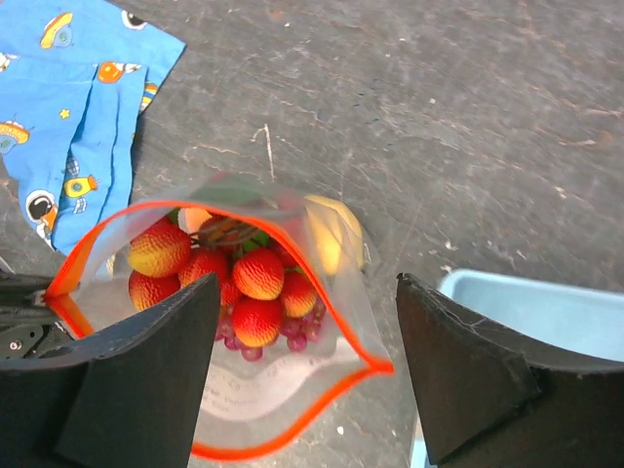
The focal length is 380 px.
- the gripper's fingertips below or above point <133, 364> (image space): above
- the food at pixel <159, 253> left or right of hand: left
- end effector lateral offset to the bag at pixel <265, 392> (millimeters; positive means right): -30
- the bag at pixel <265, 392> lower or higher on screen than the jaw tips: lower
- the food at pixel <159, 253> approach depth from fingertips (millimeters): 59
